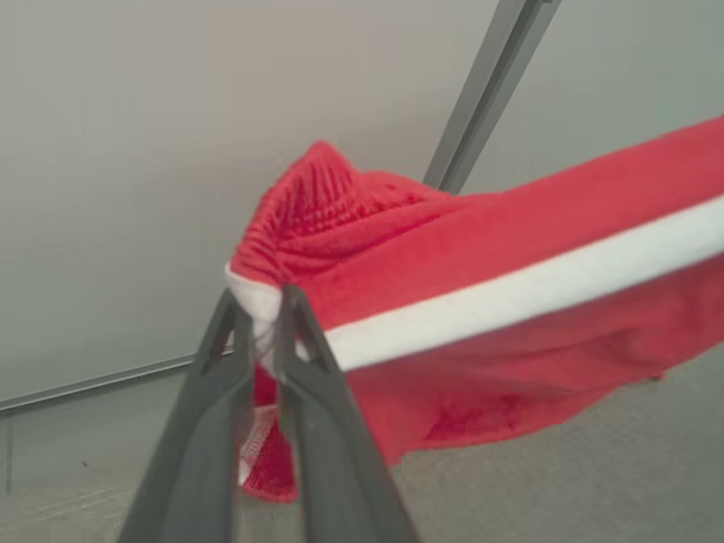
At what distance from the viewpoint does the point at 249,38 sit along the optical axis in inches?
10.98

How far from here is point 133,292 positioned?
410 millimetres

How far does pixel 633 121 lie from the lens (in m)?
0.532

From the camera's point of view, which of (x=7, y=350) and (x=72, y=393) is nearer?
(x=7, y=350)

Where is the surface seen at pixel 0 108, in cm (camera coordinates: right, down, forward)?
(-20.2, -9.1, 24.1)

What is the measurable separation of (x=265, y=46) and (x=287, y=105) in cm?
4.8

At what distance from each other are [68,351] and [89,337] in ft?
0.086

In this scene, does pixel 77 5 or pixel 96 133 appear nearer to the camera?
pixel 77 5

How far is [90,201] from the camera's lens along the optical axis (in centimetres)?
31.6

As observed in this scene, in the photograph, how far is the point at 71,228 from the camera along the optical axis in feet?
1.073

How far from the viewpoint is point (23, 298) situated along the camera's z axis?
36.0cm

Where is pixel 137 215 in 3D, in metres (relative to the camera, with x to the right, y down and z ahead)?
(-0.165, -0.041, 0.345)

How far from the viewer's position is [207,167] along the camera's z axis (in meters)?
0.339

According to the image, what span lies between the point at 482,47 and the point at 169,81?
0.749 feet

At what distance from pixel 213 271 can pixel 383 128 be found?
0.194 meters

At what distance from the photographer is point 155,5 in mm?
239

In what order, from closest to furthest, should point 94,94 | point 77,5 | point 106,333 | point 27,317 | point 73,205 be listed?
point 77,5, point 94,94, point 73,205, point 27,317, point 106,333

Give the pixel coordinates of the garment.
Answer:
(533, 281)
